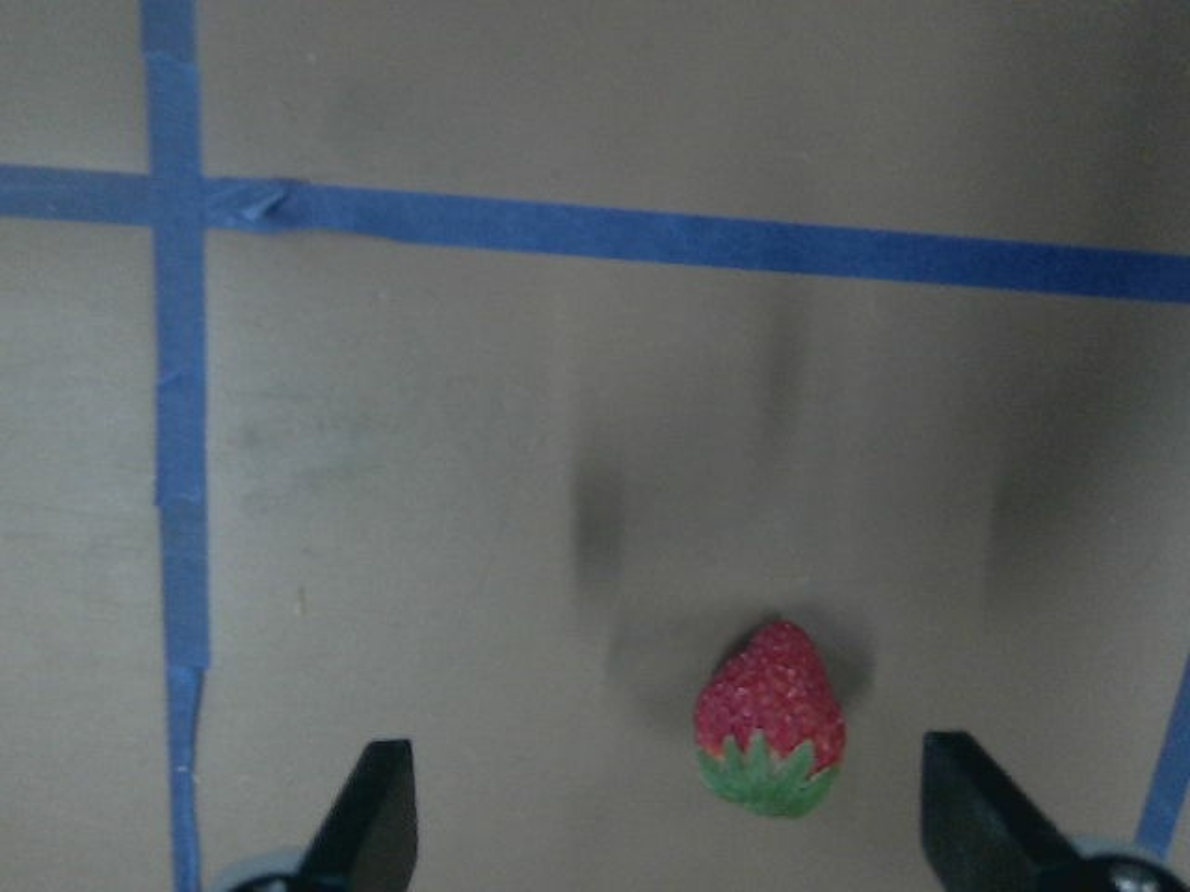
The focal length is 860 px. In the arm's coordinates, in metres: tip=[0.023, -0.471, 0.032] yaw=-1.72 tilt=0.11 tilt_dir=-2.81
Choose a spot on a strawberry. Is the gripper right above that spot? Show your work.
Strawberry: at (770, 734)
Going straight down, the gripper lands at: (642, 663)
Offset right in the picture ≈ 0.024 m
Offset up in the picture ≈ -0.004 m
Picture right, in the arm's axes = (cos(yaw), sin(yaw)) = (cos(-1.72), sin(-1.72)) = (-0.149, -0.989)
Picture up, in the arm's axes = (-sin(yaw), cos(yaw)) = (0.989, -0.149)
Move = offset right * picture right + offset up * picture up = 0.024 * (-0.149, -0.989) + (-0.004) * (0.989, -0.149) = (-0.008, -0.023) m
New position = tip + move = (0.023, -0.471) + (-0.008, -0.023) = (0.015, -0.494) m
Length of the move = sqrt((-0.008)^2 + (-0.023)^2) = 0.024 m
Lined up (within 0.02 m)? 0.024 >= 0.02, so no
